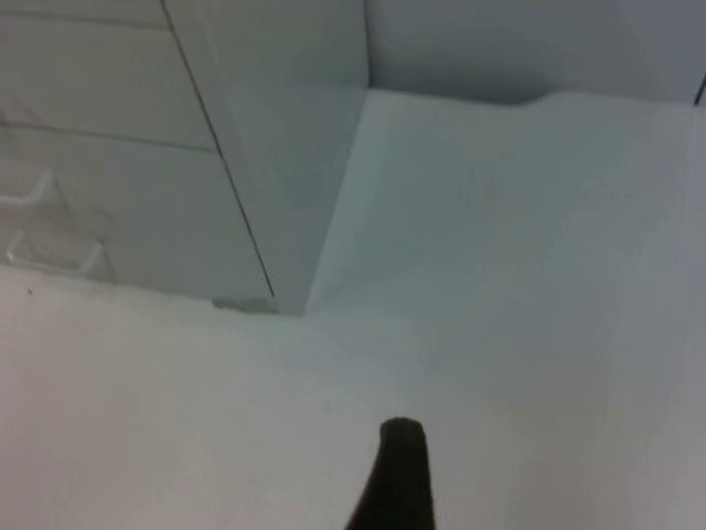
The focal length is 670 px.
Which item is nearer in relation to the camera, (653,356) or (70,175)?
(70,175)

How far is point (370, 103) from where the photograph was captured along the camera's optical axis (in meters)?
0.625

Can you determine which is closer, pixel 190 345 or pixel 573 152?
pixel 190 345

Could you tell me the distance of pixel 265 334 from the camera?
1.658 feet

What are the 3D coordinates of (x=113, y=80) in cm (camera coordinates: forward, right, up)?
(33.4, -11.8, 10.1)

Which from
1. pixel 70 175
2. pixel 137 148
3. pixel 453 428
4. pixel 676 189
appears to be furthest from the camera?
pixel 676 189

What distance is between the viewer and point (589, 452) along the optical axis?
437mm

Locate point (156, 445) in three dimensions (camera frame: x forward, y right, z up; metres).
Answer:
(0.465, -0.135, -0.111)

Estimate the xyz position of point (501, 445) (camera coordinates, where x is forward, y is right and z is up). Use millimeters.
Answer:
(444, 98, -106)

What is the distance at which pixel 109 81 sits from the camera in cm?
33.6

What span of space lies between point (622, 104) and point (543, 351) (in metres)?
0.258

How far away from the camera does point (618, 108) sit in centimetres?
59.4

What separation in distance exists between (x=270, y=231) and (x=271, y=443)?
14.7 centimetres

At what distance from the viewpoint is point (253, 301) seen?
0.509 m

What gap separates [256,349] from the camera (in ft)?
1.636

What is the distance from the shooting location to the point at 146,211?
0.433 m

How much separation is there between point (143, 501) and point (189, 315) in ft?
0.463

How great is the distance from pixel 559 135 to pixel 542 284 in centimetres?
15.4

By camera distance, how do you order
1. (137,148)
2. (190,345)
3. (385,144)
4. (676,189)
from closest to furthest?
(137,148), (190,345), (676,189), (385,144)

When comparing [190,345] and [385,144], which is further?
[385,144]

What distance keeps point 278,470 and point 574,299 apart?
0.806ft

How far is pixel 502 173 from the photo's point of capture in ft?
1.862

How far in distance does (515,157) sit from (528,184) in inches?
1.25
